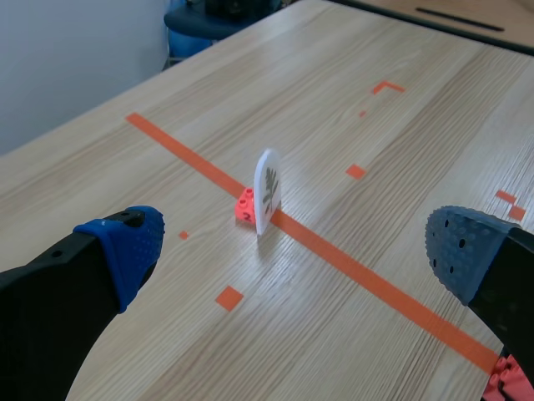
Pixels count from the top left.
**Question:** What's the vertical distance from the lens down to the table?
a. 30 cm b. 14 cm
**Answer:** a

